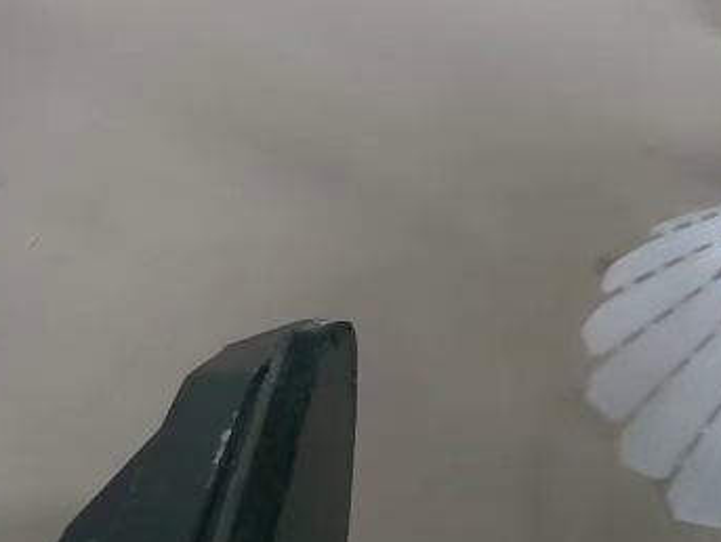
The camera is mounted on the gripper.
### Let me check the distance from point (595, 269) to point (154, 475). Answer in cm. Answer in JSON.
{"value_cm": 9.5}

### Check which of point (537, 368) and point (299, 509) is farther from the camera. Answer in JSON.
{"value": "point (537, 368)"}

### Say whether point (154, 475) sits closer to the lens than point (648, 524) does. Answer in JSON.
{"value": true}

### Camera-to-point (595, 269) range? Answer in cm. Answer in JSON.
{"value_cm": 14.2}

